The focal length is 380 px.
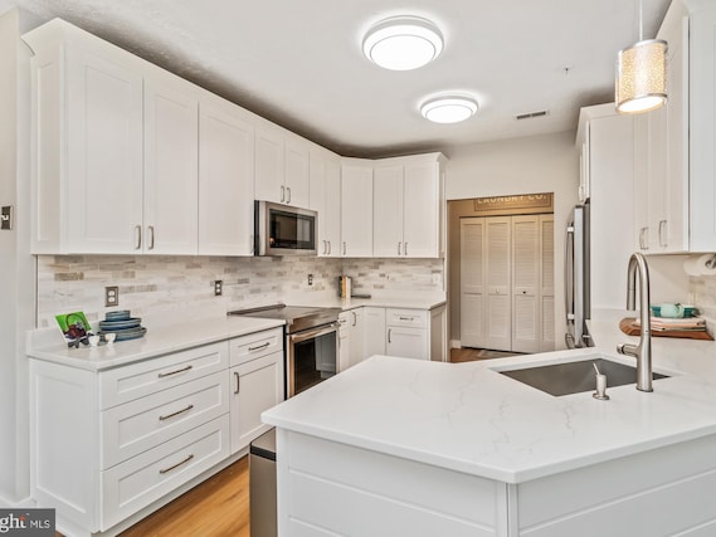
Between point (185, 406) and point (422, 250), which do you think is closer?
point (185, 406)

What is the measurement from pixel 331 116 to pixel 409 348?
2225 mm

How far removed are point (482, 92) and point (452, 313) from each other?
335 centimetres

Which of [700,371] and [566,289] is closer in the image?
[700,371]

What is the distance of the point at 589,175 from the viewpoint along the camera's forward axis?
8.45ft

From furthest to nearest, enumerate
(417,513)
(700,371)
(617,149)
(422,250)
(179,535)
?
1. (422,250)
2. (617,149)
3. (179,535)
4. (700,371)
5. (417,513)

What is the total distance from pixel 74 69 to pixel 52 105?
7.6 inches

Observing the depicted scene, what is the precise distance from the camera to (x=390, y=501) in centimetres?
92

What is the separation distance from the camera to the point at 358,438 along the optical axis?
0.91 metres

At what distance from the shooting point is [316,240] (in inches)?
140

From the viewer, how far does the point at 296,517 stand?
1048 millimetres

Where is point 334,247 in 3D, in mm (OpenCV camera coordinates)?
(-239, -219, 3900)

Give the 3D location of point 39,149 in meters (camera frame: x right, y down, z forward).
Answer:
(-1.51, -0.57, 1.86)

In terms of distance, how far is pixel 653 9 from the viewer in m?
1.78

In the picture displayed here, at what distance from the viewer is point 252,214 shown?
9.32ft

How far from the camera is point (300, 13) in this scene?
1.87 m

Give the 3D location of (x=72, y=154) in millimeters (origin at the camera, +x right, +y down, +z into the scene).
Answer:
(-1323, -532, 1811)

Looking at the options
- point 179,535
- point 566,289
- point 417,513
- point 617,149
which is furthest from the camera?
point 566,289

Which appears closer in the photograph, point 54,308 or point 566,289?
point 54,308

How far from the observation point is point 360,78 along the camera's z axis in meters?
2.56

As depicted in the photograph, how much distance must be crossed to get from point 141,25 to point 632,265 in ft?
8.28

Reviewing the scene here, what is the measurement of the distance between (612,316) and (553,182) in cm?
161

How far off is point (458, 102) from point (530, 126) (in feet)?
3.58
